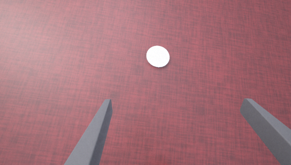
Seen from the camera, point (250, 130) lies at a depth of 15.1 centimetres.
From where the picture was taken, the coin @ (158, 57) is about 16.0 centimetres away.
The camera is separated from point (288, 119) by 15.9 centimetres.
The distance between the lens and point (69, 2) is 16.9 centimetres.
